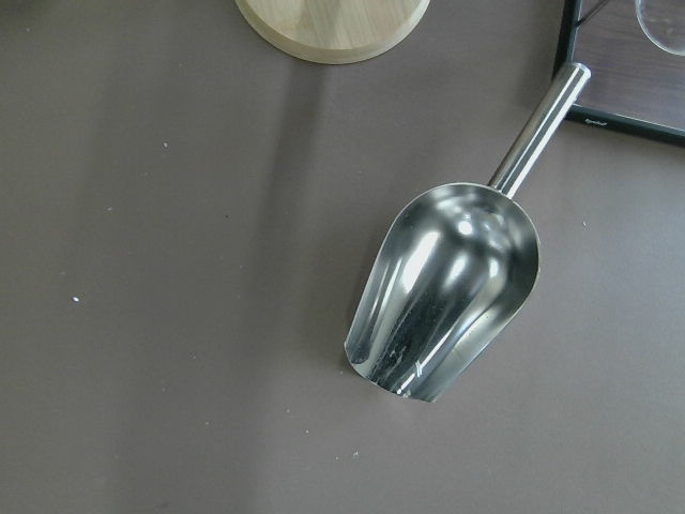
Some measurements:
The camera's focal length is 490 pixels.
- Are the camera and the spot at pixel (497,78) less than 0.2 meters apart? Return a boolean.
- False
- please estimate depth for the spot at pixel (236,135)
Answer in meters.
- Depth: 0.342 meters.
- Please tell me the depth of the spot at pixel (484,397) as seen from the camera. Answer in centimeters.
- It's roughly 34.1 centimeters from the lens.
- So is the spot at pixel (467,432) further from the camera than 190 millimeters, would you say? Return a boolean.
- True
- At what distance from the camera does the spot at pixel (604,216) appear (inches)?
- Somewhere near 14.0 inches.
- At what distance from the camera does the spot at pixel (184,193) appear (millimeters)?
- Around 337 millimeters.
